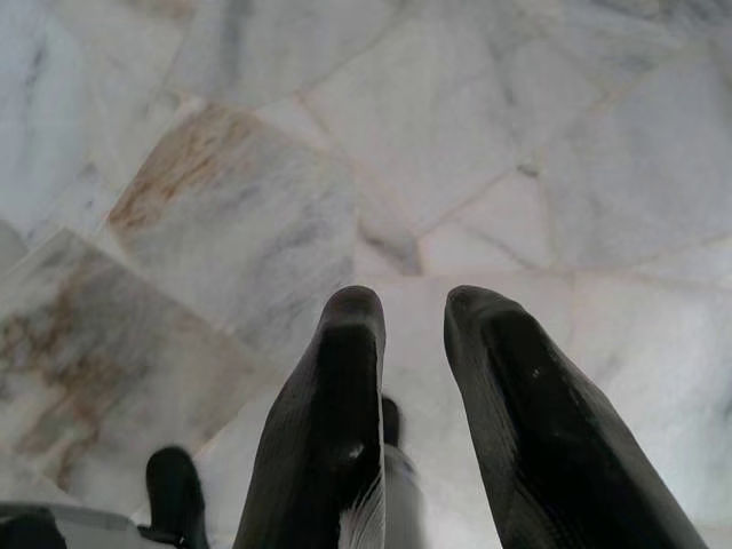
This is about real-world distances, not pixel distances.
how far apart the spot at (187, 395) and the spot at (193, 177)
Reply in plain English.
The 3D distance between the spot at (187, 395) and the spot at (193, 177) comes to 34.9 cm.
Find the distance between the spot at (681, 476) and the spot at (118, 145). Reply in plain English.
Going straight from the spot at (681, 476) to the spot at (118, 145) covers 101.1 cm.
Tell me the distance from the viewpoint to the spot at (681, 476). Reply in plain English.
The image puts the spot at (681, 476) at a depth of 63.4 cm.
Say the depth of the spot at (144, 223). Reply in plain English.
The distance between the lens and the spot at (144, 223) is 75.3 cm.
